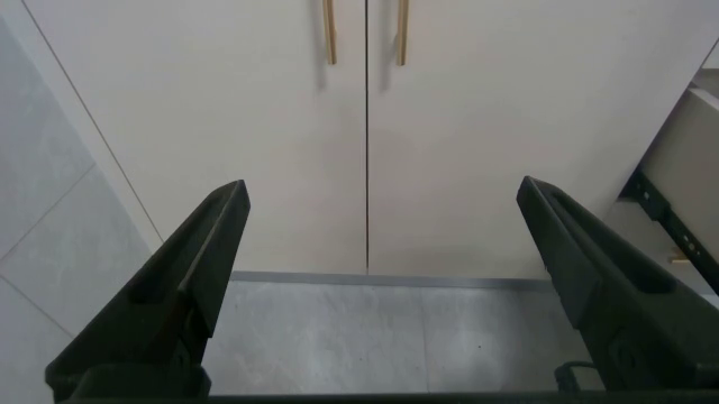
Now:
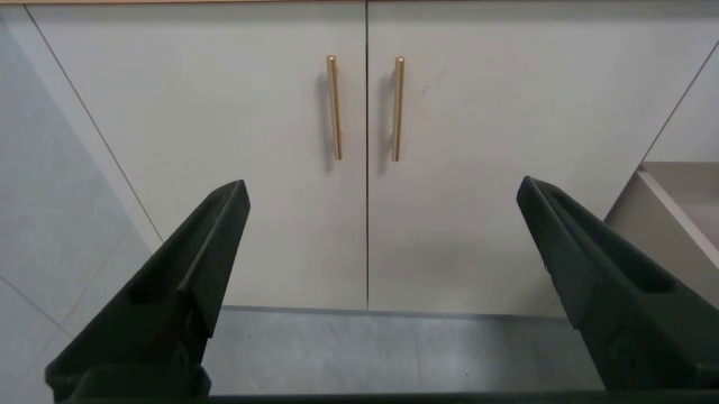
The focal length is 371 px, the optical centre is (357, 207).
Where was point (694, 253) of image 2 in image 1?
out of view
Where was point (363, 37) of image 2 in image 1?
out of view
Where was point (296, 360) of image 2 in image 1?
[287, 332]
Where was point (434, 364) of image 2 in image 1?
[441, 336]
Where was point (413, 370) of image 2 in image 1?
[419, 343]
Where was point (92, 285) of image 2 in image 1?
[40, 225]
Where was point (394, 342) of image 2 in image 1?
[397, 313]
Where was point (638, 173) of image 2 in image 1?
[690, 90]
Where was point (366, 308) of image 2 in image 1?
[366, 273]
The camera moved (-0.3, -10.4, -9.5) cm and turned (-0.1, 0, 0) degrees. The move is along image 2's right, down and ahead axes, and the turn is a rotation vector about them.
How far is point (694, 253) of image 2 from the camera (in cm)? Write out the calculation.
Same point in image 1: out of view, so can't triangulate
Depth ≈ 49.1 cm
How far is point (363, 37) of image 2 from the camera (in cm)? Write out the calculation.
Same point in image 1: out of view, so can't triangulate
Depth ≈ 44.5 cm
